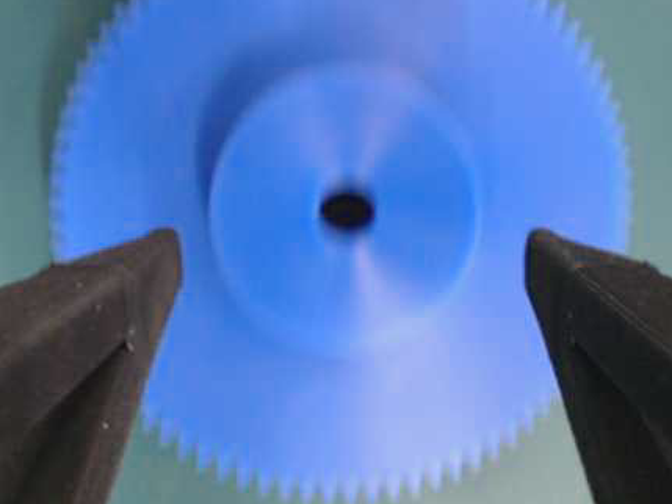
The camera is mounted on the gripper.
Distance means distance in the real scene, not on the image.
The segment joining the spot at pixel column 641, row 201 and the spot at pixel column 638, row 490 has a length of 10 cm.
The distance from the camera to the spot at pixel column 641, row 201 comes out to 21 cm.
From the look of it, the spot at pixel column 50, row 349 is 12 cm from the camera.
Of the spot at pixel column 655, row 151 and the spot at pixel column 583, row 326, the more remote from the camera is the spot at pixel column 655, row 151.
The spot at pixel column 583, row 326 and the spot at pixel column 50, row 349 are 7 cm apart.
